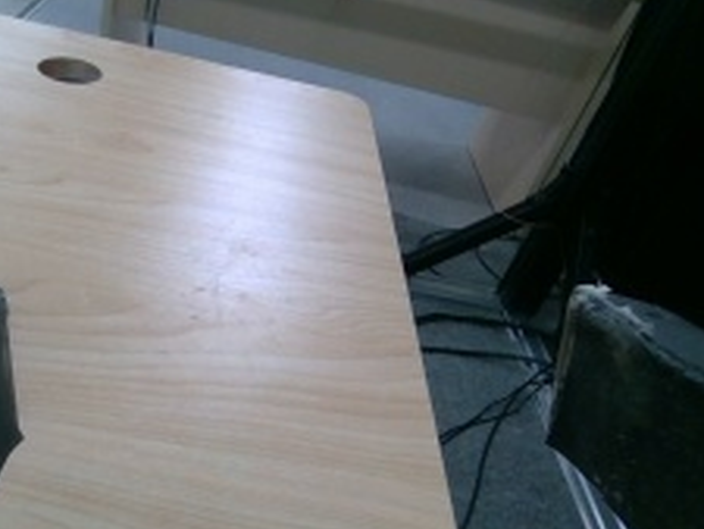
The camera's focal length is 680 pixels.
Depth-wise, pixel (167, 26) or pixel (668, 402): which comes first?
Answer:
pixel (668, 402)
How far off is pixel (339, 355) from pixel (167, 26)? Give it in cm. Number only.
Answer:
142.4
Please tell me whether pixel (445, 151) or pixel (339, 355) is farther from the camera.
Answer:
pixel (445, 151)
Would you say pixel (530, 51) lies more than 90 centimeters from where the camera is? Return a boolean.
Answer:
True
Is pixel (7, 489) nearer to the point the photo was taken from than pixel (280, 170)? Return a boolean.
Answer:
True
